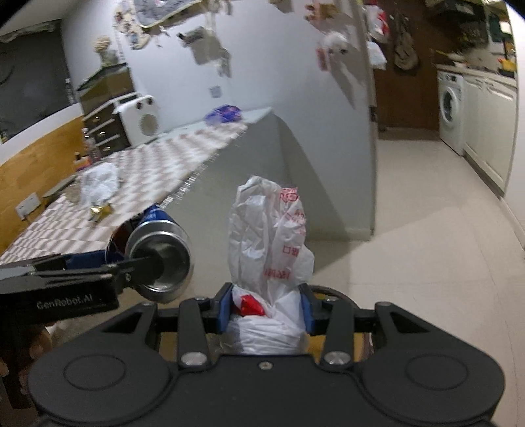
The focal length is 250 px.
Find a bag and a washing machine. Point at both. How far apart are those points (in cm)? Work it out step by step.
Bag: pixel (268, 255), depth ~ 12.4 cm
Washing machine: pixel (449, 82), depth ~ 159.1 cm
Difference in the image plane ~ 231.9 cm
Depth difference = 159.1 - 12.4 = 146.7 cm
Straight-line distance = sqrt(difference in the image plane**2 + depth difference**2) = sqrt(231.9**2 + 146.7**2) = 274.4 cm
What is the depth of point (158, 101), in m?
1.09
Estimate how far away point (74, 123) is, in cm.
112.5
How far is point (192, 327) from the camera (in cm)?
7.4
